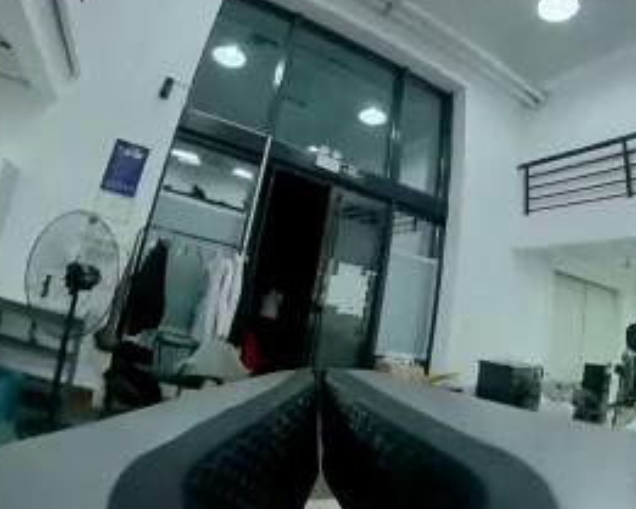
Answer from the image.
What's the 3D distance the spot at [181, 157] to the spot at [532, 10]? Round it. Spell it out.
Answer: eighteen feet
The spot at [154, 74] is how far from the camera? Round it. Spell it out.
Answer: ten feet
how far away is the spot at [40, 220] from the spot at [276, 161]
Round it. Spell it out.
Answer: eight feet
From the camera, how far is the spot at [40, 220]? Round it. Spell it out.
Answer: eight feet
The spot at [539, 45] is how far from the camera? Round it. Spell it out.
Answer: seventeen feet
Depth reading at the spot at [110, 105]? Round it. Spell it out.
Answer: nine feet
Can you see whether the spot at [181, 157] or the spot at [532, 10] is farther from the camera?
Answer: the spot at [532, 10]
